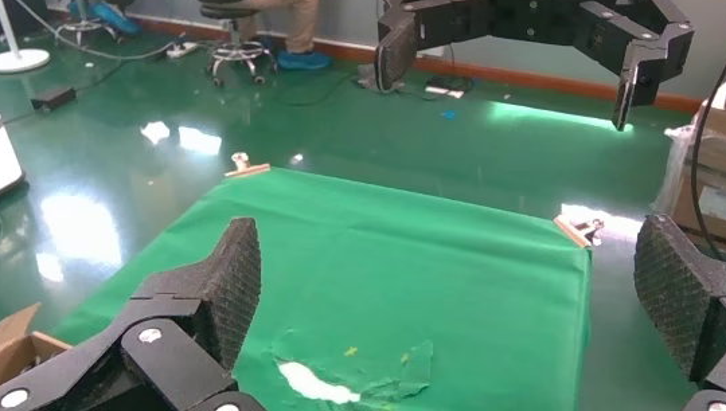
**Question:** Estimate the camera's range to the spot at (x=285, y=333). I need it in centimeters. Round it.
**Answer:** It's about 71 centimeters away.

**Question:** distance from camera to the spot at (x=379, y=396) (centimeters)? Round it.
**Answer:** Somewhere near 63 centimeters.

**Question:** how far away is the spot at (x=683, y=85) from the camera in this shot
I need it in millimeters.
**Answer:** 2942 millimeters or so.

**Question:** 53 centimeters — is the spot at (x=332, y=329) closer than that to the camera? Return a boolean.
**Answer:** false

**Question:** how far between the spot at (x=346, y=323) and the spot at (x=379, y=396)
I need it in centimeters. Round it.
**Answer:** They're about 12 centimeters apart.

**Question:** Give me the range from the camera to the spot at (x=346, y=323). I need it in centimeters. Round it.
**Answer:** About 72 centimeters from the camera.

